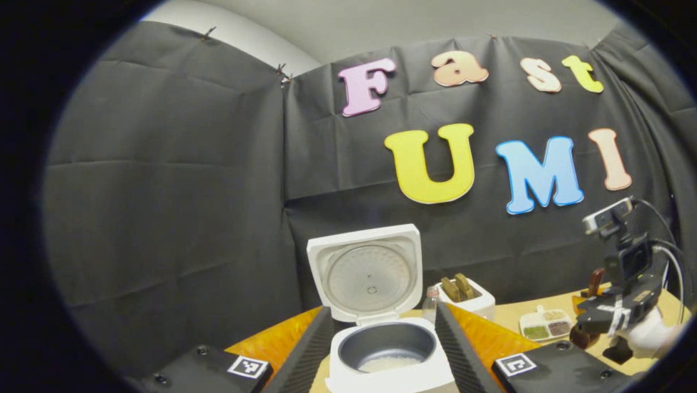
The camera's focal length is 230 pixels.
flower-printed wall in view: NO.
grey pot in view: YES.
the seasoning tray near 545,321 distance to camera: 38.3cm.
